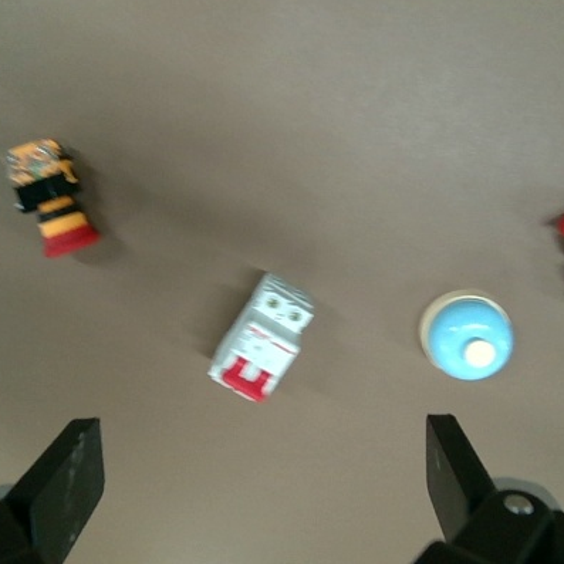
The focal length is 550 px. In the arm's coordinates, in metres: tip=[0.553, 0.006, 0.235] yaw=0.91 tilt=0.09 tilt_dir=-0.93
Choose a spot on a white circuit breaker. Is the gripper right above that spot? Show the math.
White circuit breaker: pixel (260, 347)
Spot straight below the gripper: (289, 241)
Error right in the picture ≈ -0.017 m
Error up in the picture ≈ -0.054 m
Picture right, in the arm's axes = (cos(yaw), sin(yaw)) = (cos(0.91), sin(0.91)) = (0.614, 0.790)
Picture up, in the arm's axes = (-sin(yaw), cos(yaw)) = (-0.790, 0.614)
Move = error right * picture right + error up * picture up = -0.017 * (0.614, 0.790) + (-0.054) * (-0.790, 0.614) = (0.032, -0.047) m
Goal = tip + move = (0.553, 0.006) + (0.032, -0.047) = (0.585, -0.041) m
Length of the move = sqrt(0.032^2 + (-0.047)^2) = 0.057 m
Lined up (within 0.02 m)? 0.057 >= 0.02, so no
